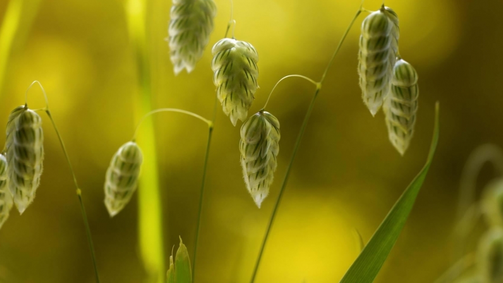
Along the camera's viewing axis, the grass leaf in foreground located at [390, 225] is 100 mm out.
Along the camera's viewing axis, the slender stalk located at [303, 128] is 99 mm out.
